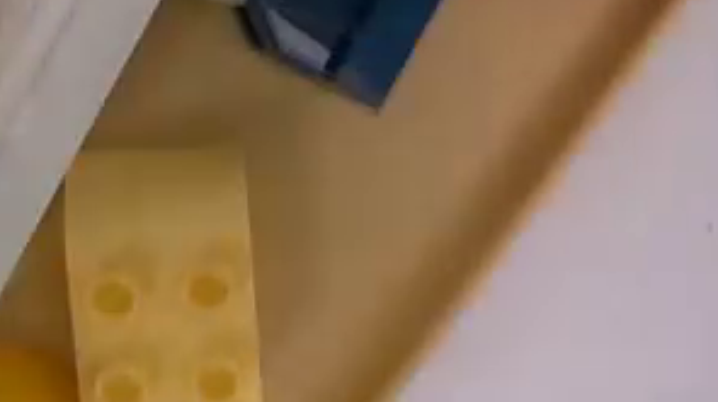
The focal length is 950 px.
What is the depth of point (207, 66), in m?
0.18
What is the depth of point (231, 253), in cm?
16.5
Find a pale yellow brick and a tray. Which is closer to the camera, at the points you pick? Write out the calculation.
Pale yellow brick: pixel (166, 291), depth ≈ 16.4 cm
Tray: pixel (418, 265), depth ≈ 18.5 cm
Depths: 16.4 < 18.5
Closer: pale yellow brick
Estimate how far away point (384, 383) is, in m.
0.19
